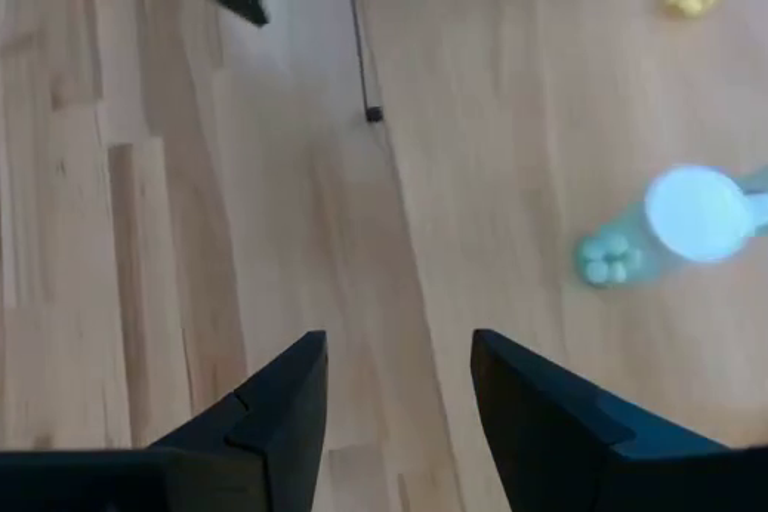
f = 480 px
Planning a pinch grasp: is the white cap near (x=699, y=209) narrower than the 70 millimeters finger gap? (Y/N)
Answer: Y
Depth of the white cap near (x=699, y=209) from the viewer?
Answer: around 130 millimeters
